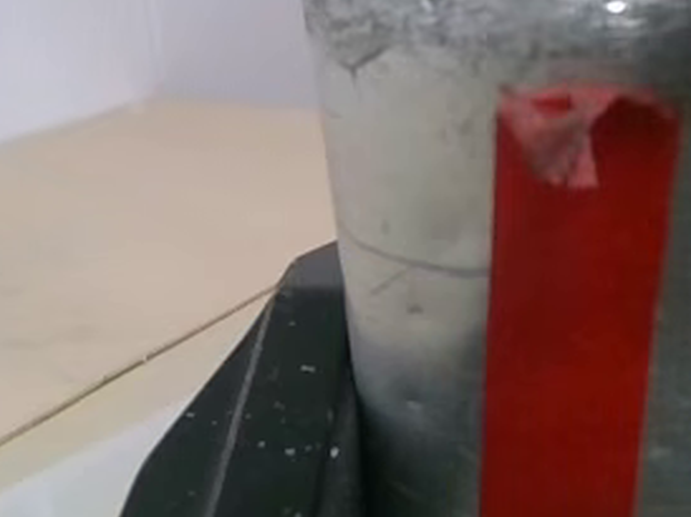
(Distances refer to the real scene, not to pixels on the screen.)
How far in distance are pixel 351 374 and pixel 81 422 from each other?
316 mm

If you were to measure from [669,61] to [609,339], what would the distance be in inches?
0.63

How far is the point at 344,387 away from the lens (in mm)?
71

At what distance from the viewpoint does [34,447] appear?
358 millimetres

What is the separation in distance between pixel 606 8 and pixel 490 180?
1.1 centimetres

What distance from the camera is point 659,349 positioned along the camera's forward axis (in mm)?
55

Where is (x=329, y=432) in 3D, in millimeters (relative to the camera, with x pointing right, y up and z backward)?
(-1, -11, -67)

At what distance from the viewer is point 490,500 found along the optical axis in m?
0.062

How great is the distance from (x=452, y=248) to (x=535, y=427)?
0.039 ft

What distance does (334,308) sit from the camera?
0.077 m

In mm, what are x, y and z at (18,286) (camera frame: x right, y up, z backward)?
(-155, -13, -504)

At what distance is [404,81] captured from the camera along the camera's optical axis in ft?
0.187

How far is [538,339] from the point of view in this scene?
2.23 inches

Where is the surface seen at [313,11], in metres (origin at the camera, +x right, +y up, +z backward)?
(-0.002, 0.016, -0.063)

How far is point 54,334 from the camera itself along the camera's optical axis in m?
0.444

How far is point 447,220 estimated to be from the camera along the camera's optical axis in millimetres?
58
